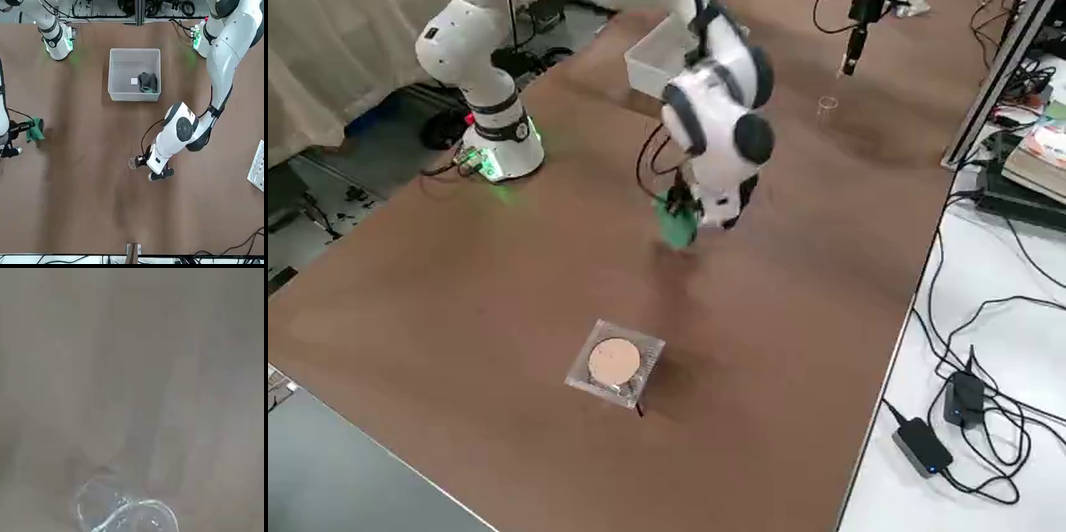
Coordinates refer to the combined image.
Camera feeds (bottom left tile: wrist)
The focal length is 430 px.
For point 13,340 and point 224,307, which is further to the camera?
point 224,307

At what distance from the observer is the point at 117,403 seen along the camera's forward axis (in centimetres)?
27.8

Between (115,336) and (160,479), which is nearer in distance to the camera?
(115,336)

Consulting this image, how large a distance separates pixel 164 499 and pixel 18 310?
15.9 cm

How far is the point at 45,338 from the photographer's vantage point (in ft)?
0.835

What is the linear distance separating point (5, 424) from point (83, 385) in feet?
0.171

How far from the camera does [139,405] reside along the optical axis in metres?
0.284

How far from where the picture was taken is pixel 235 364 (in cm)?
30.9

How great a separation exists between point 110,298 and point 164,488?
13.4cm

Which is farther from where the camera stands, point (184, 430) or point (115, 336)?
point (184, 430)

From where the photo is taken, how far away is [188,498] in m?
0.310

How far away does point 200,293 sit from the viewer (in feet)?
0.950

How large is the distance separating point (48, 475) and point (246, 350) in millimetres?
165

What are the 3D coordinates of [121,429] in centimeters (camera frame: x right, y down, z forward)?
(-0.7, 2.0, 28.1)

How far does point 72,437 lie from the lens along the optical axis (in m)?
0.269

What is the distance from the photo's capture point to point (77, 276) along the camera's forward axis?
256mm

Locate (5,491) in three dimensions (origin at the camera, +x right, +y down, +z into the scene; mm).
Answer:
(-76, 55, 258)
